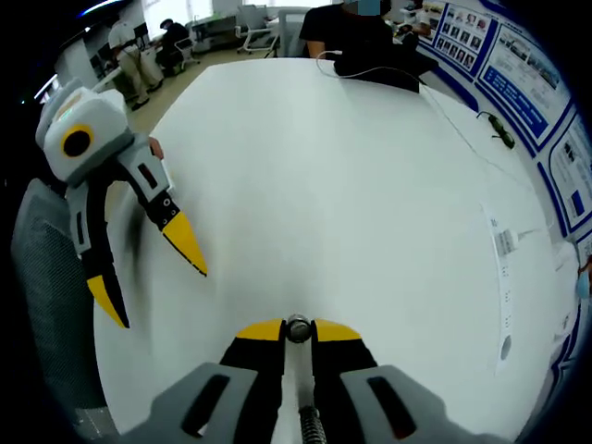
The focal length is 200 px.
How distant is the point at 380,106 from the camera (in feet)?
0.93

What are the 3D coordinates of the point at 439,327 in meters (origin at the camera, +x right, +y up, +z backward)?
(0.147, -0.104, -0.145)

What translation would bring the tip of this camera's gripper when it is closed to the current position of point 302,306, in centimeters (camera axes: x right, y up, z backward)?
(-0.1, -0.4, -2.9)

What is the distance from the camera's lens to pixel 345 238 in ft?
0.59

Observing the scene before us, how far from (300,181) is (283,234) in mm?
62

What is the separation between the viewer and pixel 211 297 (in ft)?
0.50

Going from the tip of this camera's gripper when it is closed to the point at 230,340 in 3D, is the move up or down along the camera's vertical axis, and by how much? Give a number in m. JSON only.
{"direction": "down", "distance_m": 0.034}

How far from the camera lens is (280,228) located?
0.18m

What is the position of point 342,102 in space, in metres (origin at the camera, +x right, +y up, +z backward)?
(0.074, 0.215, -0.277)

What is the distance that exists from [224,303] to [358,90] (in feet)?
1.36

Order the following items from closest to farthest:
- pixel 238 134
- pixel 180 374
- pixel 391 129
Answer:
1. pixel 180 374
2. pixel 238 134
3. pixel 391 129

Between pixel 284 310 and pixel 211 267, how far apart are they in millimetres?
76

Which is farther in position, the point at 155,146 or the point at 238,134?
the point at 238,134

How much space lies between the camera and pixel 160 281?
15.3 cm

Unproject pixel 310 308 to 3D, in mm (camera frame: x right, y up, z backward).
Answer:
(9, -67, -154)

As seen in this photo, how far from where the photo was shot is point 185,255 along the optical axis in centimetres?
11.8

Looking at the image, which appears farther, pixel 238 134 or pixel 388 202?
pixel 238 134

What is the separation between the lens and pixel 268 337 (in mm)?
79

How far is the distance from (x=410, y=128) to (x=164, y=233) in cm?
36.8

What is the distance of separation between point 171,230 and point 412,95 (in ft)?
1.73

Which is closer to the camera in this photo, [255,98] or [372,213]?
[372,213]

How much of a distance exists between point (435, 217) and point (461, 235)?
0.05 m

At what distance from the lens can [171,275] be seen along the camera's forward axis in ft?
0.52

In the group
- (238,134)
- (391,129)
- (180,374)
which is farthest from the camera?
(391,129)

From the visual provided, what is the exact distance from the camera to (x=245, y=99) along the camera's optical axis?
0.890 ft

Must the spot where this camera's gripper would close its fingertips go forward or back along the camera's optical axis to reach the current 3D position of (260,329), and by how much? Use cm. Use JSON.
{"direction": "back", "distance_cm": 4.0}

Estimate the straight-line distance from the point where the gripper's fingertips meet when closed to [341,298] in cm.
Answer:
4.6
